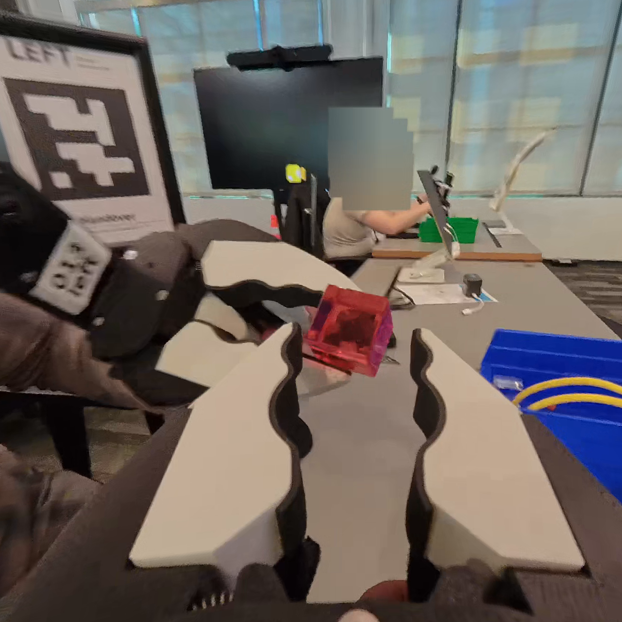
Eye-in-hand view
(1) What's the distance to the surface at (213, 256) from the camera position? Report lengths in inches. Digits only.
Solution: 8.2
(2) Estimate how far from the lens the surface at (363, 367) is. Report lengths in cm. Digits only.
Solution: 13.5
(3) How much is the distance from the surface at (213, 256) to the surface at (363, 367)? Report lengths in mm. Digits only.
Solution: 108
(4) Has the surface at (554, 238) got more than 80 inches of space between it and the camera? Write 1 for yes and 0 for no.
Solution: 1
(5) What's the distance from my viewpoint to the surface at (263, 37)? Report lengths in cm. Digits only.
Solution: 494.8
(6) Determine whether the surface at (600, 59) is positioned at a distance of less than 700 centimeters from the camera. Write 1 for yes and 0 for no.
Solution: 1
